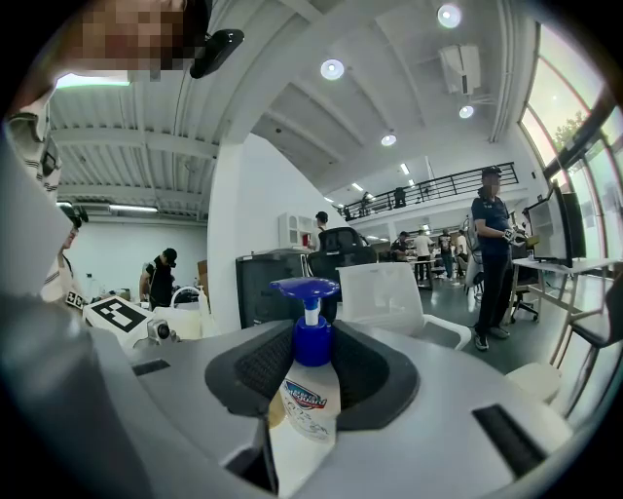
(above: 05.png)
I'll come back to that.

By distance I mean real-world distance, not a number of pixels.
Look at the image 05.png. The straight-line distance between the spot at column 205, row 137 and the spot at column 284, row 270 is 2.0 m.
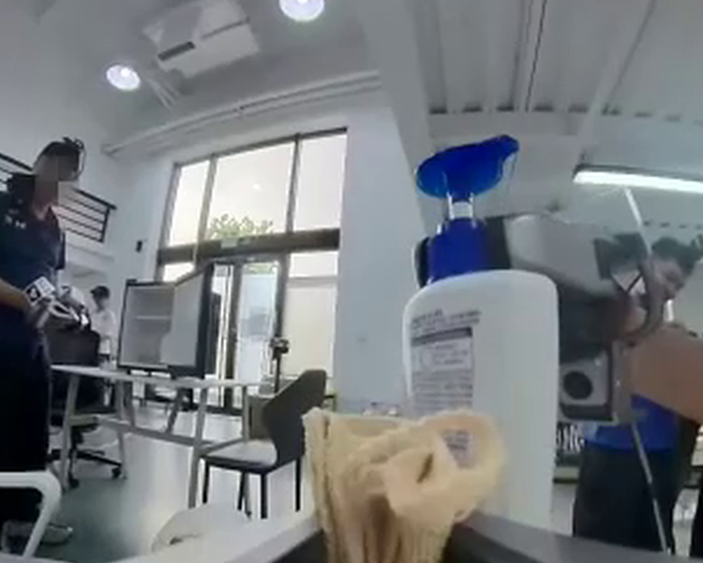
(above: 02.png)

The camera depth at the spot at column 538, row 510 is 0.1 m.
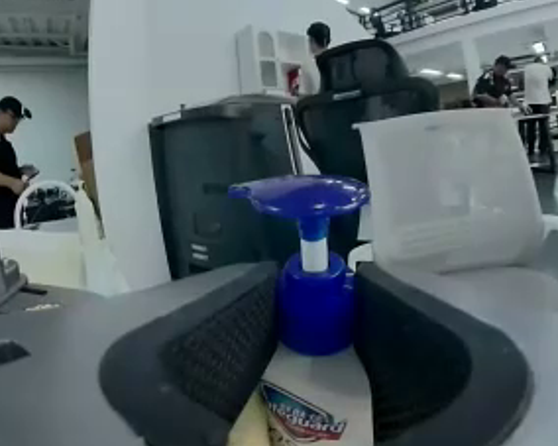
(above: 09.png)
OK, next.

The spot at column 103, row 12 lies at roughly 1.0 m from the camera.
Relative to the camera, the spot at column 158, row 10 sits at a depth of 1.8 m.
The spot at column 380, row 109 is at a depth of 0.8 m.
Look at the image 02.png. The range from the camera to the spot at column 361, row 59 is 4.7 m.
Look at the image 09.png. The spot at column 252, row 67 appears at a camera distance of 2.3 m.
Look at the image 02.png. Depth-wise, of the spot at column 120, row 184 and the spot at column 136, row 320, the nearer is the spot at column 136, row 320.
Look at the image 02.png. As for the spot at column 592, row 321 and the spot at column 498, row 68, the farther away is the spot at column 498, row 68.
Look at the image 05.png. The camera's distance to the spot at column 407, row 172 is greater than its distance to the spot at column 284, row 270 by 4.1 m.
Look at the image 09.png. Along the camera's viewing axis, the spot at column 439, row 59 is 4.7 m out.
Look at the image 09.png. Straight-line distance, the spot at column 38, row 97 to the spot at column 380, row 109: 4.5 m.
